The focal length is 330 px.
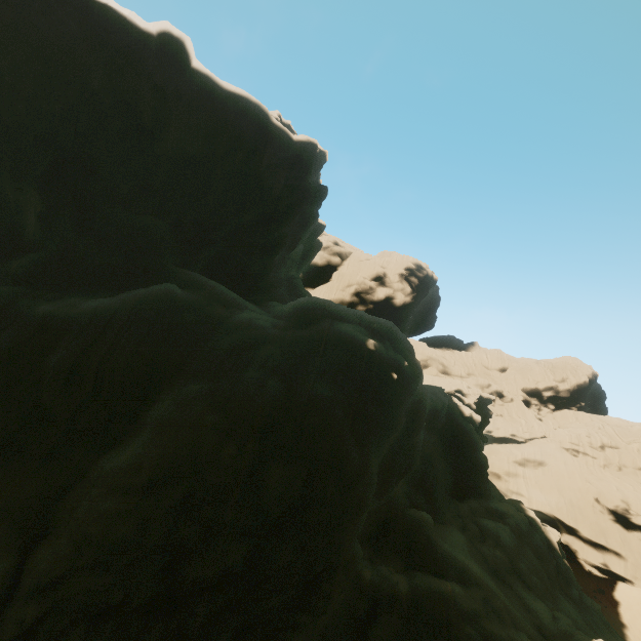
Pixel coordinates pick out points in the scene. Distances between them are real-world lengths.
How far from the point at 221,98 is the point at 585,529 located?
2555 inches

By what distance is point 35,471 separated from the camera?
15.6m

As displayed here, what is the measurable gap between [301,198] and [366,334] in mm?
18854

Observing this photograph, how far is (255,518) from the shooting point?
1317 centimetres

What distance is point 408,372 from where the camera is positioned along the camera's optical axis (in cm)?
1914

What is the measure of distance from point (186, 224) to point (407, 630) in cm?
3055

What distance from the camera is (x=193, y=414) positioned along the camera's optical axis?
1514 cm

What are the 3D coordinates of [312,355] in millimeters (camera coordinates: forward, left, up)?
(18618, 481, -1962)

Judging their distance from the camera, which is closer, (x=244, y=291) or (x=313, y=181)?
(x=244, y=291)

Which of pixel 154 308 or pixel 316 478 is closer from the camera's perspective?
pixel 316 478

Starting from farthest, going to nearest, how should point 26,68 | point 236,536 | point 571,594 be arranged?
1. point 571,594
2. point 26,68
3. point 236,536

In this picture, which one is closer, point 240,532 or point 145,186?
point 240,532

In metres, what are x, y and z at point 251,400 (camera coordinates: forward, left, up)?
(15.48, 3.25, -3.76)

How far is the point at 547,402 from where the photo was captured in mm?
66155

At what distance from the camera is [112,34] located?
73.1 ft

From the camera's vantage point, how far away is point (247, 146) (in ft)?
92.4

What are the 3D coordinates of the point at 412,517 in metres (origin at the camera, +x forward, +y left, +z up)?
(22.61, -6.31, -13.48)

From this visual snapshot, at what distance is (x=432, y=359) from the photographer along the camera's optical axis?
73625 millimetres

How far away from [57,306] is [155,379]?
791 centimetres

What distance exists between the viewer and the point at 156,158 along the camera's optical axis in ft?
82.3

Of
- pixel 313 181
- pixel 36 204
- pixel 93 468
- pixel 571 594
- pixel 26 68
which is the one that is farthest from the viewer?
pixel 313 181

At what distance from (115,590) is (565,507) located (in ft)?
184

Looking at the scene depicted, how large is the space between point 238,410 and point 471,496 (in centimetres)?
2739
